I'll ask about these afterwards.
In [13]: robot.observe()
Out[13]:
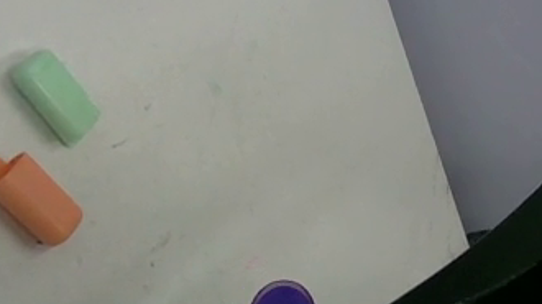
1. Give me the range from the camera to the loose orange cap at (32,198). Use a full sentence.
The loose orange cap at (32,198) sits 11 in from the camera.
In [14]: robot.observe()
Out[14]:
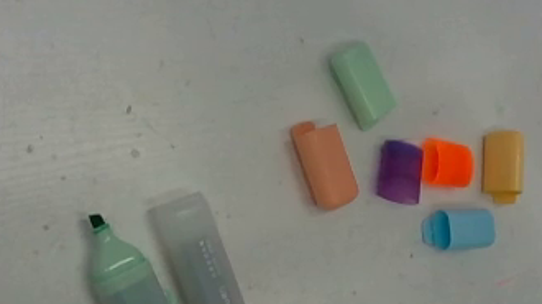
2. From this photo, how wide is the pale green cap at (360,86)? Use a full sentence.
A gripper closing on the pale green cap at (360,86) needs an opening of about 1 in.
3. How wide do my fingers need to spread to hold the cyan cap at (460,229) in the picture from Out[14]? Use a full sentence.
The cyan cap at (460,229) in the picture from Out[14] measures 1 in across.
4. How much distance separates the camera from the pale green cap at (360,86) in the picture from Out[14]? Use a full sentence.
The camera's distance to the pale green cap at (360,86) in the picture from Out[14] comes out to 13 in.
